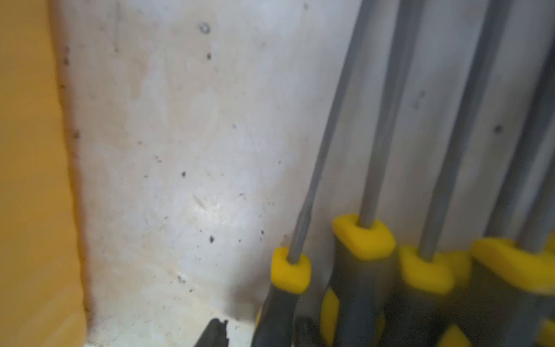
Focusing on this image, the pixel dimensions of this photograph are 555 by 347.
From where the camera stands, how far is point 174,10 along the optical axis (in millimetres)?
66

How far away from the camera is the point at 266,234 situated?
0.270 ft

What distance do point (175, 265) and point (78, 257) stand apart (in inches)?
1.63

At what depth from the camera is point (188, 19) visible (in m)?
0.066

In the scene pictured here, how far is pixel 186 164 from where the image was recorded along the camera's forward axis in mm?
79

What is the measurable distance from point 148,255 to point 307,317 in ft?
0.217

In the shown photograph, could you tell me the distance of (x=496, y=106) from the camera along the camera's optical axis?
0.062m

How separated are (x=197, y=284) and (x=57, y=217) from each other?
56 millimetres

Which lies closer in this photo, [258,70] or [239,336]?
[258,70]

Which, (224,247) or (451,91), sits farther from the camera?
(224,247)

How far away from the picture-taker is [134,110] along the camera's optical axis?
0.076 meters

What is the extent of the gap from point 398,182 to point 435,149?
0.012 meters

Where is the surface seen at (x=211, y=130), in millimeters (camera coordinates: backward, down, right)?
(-75, -13, -21)

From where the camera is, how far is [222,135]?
7.5cm

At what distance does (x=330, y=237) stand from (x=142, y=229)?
2.78 inches

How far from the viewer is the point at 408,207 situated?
0.071 meters

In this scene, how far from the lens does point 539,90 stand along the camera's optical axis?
0.194 ft

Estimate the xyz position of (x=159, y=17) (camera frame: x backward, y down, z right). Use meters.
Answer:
(-0.067, -0.041, -0.034)

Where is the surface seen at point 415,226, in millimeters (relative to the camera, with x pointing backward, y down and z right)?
(-72, 14, 40)

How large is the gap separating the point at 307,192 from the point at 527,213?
0.055 meters
